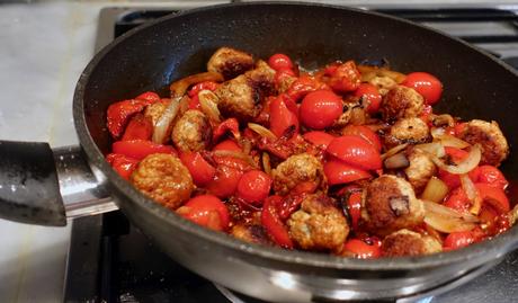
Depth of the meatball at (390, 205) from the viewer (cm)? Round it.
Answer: I'd estimate 47 centimeters.
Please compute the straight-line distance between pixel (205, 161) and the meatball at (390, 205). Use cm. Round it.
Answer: approx 12 centimeters
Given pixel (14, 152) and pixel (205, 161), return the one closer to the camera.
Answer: Pixel (14, 152), I think.
